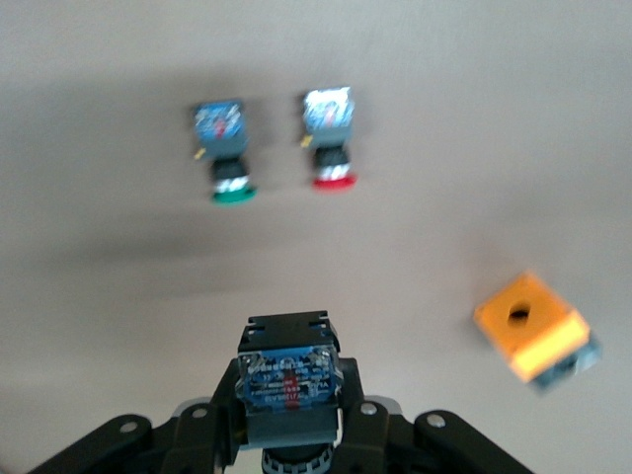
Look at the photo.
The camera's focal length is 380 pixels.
The surface at 282,93 has a depth from the camera of 31cm.
The surface at 16,186 appears at a camera distance of 32cm.
The distance separating the yellow button at 287,379 and the surface at 406,22 is roughly 28cm.
The yellow button at 287,379 appears at a camera distance of 13cm.
The distance of the surface at 299,71 from the surface at 177,96 is about 10cm.
Along the camera's viewing axis, the surface at 499,198 is 37cm out.
